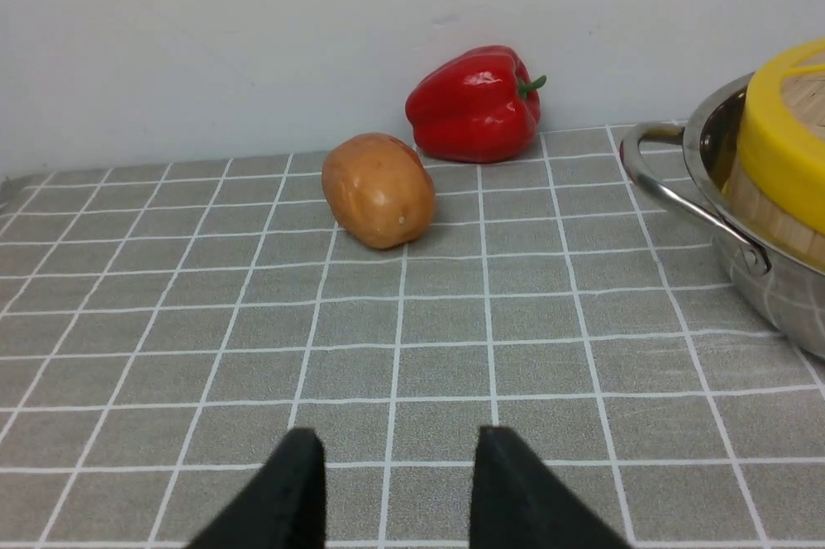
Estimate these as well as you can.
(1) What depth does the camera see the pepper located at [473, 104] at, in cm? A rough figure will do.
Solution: 48 centimetres.
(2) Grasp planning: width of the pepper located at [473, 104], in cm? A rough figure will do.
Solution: 9 centimetres.
